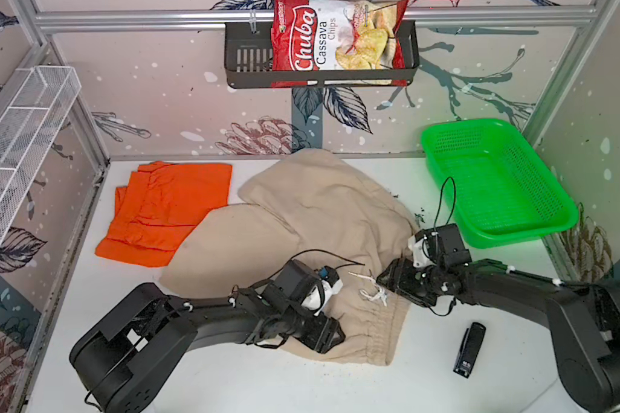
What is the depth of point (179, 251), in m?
0.990
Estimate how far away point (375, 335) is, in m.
0.880
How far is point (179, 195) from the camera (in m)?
1.133
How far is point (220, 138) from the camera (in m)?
1.236
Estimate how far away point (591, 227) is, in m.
0.984
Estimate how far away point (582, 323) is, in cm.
48.2
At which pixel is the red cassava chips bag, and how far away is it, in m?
(310, 33), 0.888 m
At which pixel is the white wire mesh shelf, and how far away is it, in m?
(43, 99), 0.920 m
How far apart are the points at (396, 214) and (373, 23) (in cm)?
44.7
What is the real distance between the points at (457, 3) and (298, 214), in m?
0.594
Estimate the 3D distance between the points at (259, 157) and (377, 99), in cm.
36.6
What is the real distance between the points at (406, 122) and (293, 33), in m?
0.458
